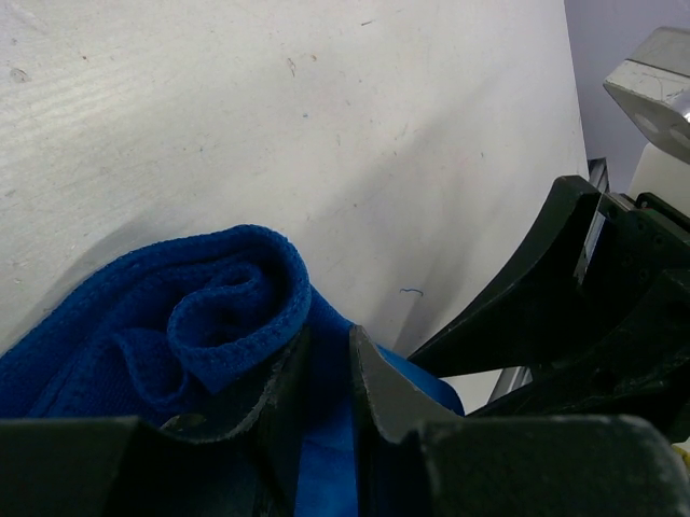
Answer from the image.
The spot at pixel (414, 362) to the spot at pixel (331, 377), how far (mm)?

about 86 mm

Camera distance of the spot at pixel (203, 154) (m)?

about 0.145 m

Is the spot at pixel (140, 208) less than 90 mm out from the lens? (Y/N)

N

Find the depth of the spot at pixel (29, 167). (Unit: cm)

about 10.8 cm

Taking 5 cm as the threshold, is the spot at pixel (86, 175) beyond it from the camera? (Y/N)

Y

